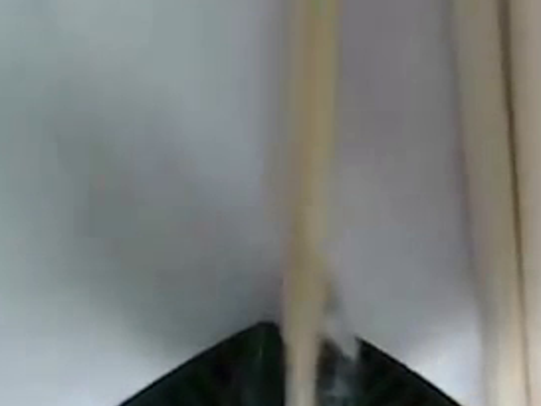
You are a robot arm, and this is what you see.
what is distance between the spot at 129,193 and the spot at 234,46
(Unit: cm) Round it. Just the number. 3
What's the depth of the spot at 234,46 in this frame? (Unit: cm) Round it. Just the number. 12
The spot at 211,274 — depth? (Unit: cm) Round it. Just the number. 14
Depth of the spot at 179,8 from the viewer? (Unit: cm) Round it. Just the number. 12
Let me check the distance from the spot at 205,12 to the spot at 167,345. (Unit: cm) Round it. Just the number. 5
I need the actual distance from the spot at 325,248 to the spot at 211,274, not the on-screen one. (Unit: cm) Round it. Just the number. 2
